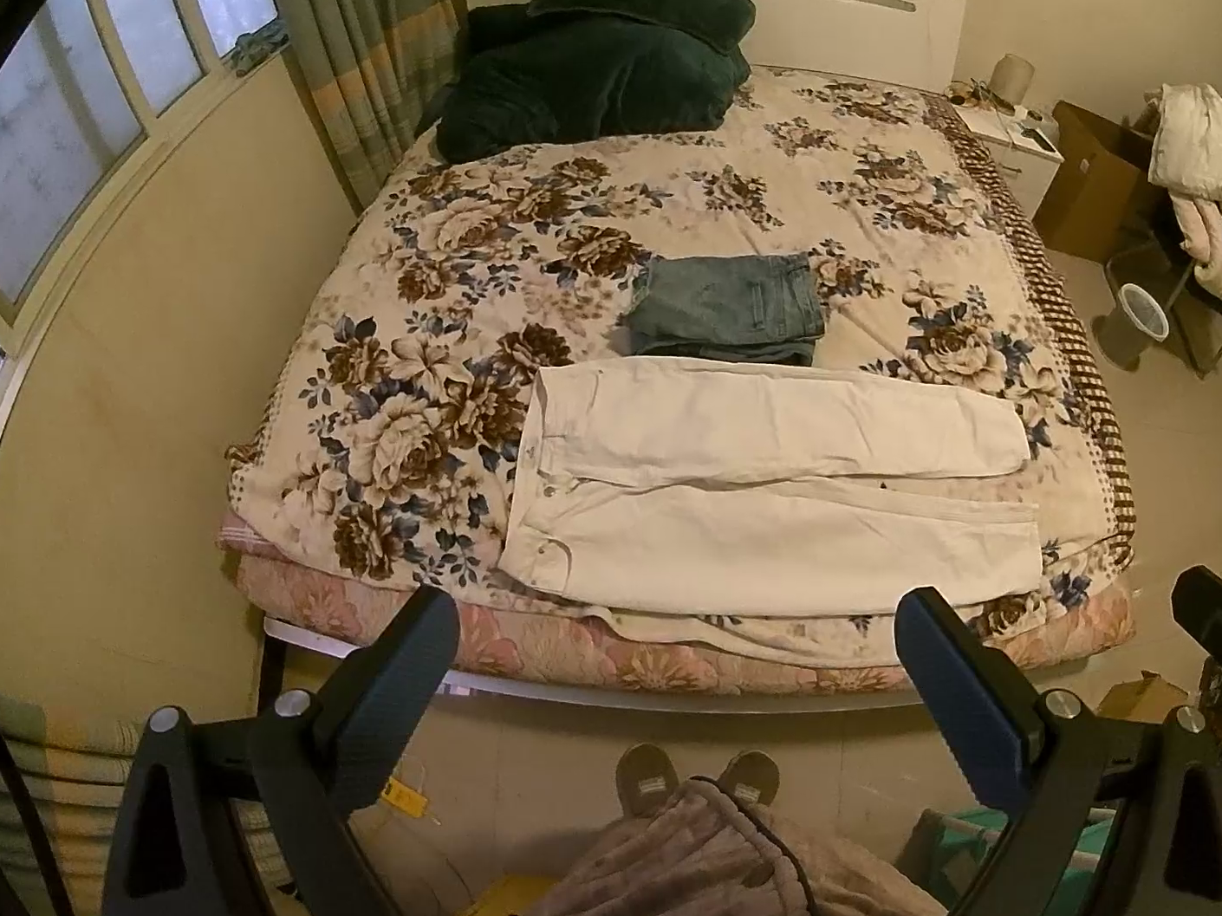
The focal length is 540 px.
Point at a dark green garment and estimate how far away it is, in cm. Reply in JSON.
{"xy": [730, 308], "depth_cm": 54.2}
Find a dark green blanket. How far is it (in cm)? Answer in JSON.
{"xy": [614, 50], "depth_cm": 70.1}
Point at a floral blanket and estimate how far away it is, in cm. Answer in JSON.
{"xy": [484, 274], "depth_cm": 61.8}
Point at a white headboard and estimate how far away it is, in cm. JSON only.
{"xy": [826, 11], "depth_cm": 83.3}
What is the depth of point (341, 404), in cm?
52.5
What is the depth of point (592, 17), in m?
0.71
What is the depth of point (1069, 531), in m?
0.43
